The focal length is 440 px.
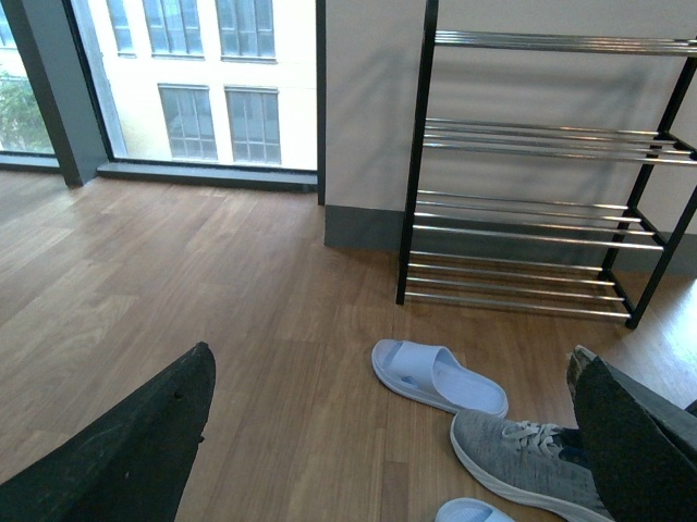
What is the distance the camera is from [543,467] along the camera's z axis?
0.569 m

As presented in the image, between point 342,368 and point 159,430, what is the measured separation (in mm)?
728

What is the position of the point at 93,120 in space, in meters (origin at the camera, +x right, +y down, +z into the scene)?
(-0.926, -0.535, 1.565)

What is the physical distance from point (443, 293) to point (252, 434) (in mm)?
515

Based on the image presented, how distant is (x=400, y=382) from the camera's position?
73.3 centimetres

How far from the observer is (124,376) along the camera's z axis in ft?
2.529

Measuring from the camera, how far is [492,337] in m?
0.853

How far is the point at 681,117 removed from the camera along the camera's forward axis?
82.9 cm

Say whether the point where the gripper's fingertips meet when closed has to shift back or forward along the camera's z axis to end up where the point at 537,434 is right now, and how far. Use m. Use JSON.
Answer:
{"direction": "forward", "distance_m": 0.488}

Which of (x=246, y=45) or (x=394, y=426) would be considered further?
(x=246, y=45)

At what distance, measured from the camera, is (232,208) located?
138.1cm

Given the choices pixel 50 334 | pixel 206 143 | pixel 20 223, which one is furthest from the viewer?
pixel 206 143

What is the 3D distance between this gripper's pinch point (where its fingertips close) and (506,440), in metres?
0.582

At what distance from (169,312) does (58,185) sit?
0.982 metres

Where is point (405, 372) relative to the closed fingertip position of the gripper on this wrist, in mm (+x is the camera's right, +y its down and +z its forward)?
(89, 157, 634)

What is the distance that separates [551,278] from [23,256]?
132.1 cm

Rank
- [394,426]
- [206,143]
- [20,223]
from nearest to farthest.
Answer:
[394,426], [20,223], [206,143]

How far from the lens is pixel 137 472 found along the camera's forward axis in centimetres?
7.0

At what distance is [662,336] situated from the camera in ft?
2.801

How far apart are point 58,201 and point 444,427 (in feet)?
4.619

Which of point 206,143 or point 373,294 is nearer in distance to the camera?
point 373,294

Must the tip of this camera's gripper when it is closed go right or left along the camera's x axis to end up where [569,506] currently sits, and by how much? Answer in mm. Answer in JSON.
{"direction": "right", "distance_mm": 267}

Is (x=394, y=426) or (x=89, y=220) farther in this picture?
(x=89, y=220)

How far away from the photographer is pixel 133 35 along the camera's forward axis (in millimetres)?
1581

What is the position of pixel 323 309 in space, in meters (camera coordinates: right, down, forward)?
(-0.051, 0.090, 0.930)

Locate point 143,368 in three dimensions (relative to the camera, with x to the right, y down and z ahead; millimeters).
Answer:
(-373, 184, 788)

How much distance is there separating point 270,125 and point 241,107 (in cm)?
13.0
